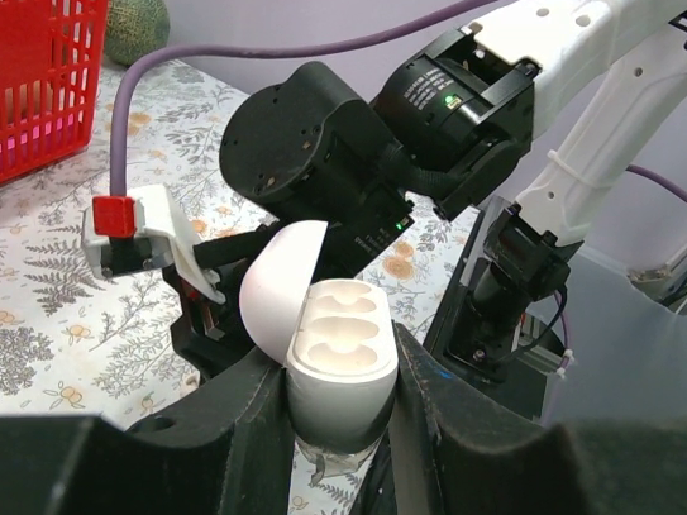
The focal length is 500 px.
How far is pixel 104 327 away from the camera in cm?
42.6

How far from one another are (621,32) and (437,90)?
4.77 inches

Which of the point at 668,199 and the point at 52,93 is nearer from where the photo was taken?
the point at 52,93

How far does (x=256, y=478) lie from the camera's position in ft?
0.23

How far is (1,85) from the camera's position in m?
0.44

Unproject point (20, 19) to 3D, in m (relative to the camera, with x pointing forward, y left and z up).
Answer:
(0.423, 0.273, 0.201)

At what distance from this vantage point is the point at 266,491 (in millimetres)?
78

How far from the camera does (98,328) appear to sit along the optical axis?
42.3 centimetres

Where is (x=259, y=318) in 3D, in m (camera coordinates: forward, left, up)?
(0.106, 0.018, -0.013)

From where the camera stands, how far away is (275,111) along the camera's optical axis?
22.4cm

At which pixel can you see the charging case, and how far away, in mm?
[330, 349], 104 mm

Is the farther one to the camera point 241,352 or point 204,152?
point 204,152

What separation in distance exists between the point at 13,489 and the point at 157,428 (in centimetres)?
4.0

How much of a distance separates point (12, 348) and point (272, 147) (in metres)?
0.31

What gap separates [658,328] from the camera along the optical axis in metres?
0.69

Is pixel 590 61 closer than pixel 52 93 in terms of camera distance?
Yes

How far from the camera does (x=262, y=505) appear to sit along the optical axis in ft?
0.24
